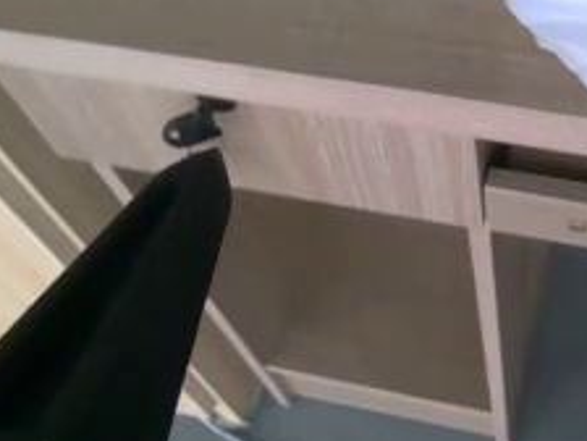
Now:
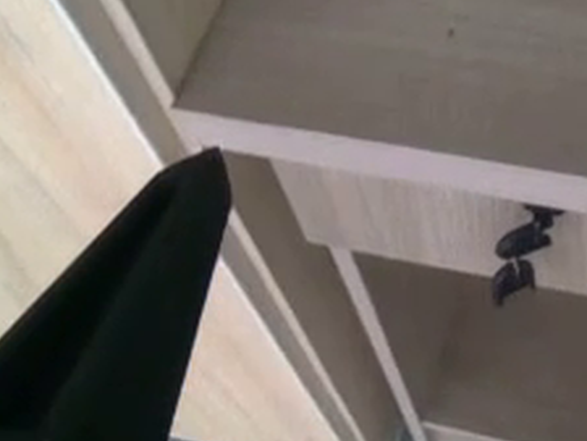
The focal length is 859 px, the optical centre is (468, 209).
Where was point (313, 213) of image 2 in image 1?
[46, 123]
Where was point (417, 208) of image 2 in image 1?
[120, 110]
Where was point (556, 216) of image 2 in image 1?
[230, 108]
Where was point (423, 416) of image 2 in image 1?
[264, 359]
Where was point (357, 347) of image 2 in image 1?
hidden
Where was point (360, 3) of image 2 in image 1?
out of view
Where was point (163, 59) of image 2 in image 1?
out of view
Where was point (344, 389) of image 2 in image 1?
hidden
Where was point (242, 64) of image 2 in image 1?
out of view
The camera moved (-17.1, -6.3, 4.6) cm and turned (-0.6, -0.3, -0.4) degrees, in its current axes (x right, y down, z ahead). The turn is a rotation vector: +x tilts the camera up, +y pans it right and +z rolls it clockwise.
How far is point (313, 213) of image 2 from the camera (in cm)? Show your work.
Same point in image 1: (46, 123)
Lens distortion: small
Corrected for the turn = (46, 123) rotated by (0.6, 0.3, 0.4) degrees = (52, 111)
Disparity in x = 52 - 313 = -261 px
Pixels from centre = 52 - 468 = -416 px
Depth = (focal length · move right - pixels from centre · move ahead) / disparity = (859 · (-17.1) - (-416) · 4.6) / (-261) = (-14688.9 - (-1913.6)) / (-261) = -12775.3 / (-261) = 48.9 cm
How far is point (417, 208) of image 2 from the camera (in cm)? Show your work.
Same point in image 1: (120, 110)
Lens distortion: small
Corrected for the turn = (120, 110) rotated by (0.6, 0.3, 0.4) degrees = (126, 99)
Disparity in x = 126 - 417 = -291 px
Pixels from centre = 126 - 468 = -342 px
Depth = (focal length · move right - pixels from centre · move ahead) / disparity = (859 · (-17.1) - (-342) · 4.6) / (-291) = (-14688.9 - (-1573.2)) / (-291) = -13115.7 / (-291) = 45.1 cm
